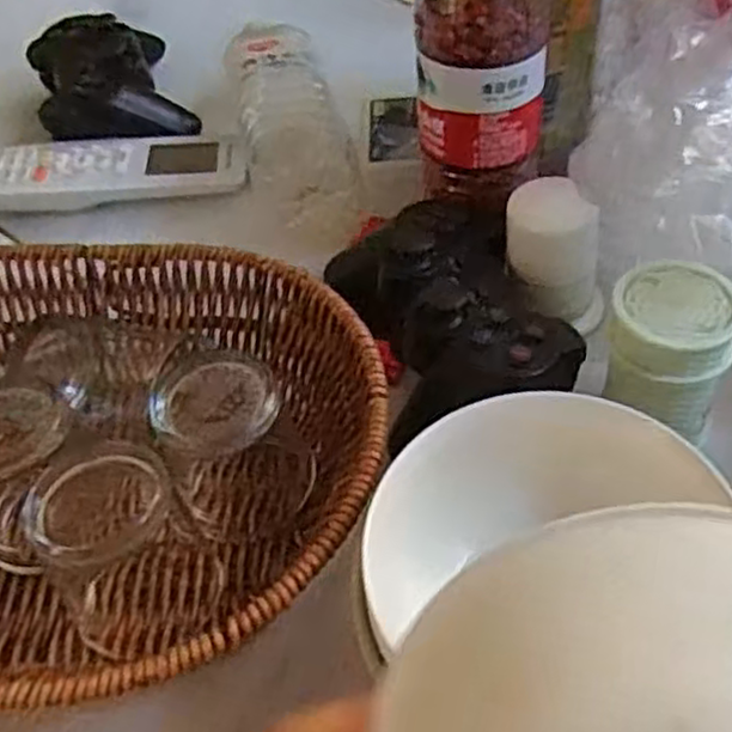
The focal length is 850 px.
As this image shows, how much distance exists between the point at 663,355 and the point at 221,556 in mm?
187

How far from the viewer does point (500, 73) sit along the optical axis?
381 millimetres

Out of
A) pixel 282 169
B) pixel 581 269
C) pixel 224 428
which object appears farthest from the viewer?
pixel 282 169

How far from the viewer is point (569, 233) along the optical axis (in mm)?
382

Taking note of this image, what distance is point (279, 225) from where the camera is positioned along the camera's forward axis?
0.465 metres

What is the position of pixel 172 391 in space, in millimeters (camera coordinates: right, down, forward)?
(-71, 9, 320)

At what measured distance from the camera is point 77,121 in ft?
1.821

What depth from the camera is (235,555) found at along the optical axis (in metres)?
0.340

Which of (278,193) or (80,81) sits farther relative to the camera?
(80,81)

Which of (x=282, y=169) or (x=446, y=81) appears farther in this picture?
(x=282, y=169)

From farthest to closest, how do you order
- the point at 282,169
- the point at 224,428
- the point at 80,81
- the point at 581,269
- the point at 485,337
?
the point at 80,81 > the point at 282,169 > the point at 581,269 > the point at 485,337 > the point at 224,428

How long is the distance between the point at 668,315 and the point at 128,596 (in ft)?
0.767

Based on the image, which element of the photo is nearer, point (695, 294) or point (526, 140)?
point (695, 294)

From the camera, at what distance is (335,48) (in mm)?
710

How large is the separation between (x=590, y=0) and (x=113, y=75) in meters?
0.309

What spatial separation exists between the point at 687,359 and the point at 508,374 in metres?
0.071

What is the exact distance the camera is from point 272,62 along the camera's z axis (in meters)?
0.513

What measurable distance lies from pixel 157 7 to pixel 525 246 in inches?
20.35

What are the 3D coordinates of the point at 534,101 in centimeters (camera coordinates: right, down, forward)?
(8.1, -12.8, 40.1)

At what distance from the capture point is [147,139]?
1.805 feet

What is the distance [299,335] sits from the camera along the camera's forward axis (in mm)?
365

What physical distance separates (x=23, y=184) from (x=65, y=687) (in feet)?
1.157

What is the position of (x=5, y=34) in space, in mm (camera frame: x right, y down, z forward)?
(-312, -289, 756)
